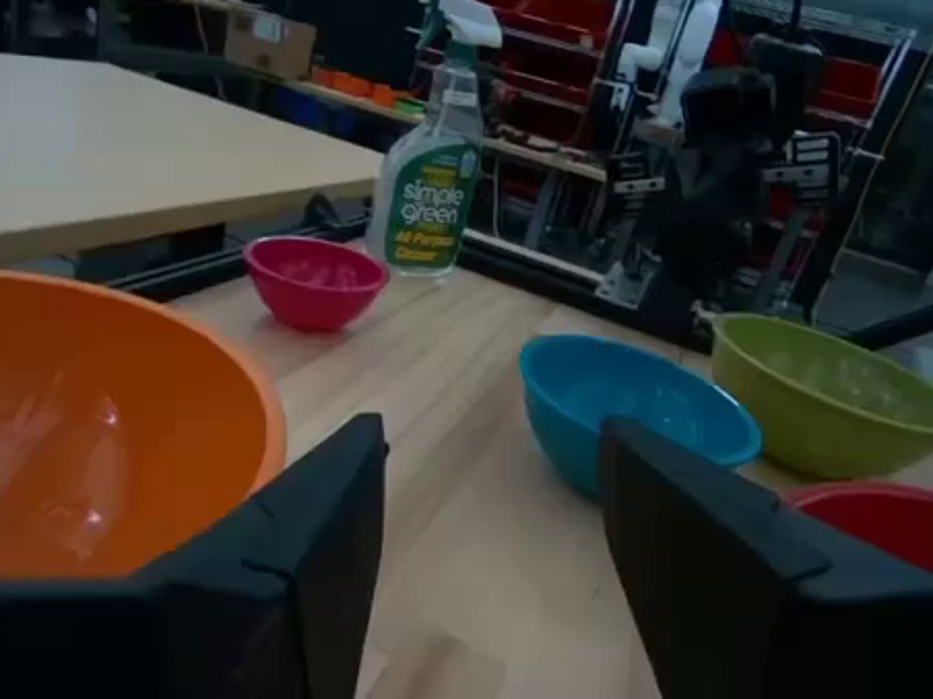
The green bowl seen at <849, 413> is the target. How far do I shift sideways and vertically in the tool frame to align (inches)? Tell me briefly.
It's 10.7 inches right and 6.1 inches down.

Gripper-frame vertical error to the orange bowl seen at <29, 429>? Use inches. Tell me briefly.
Move 3.2 inches down.

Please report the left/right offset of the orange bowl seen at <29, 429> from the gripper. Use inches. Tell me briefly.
That's 7.5 inches left.

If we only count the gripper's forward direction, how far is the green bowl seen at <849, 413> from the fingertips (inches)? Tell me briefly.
I'd say 12.6 inches.

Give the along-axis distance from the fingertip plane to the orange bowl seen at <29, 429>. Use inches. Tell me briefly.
Roughly 6.3 inches ahead of the tips.

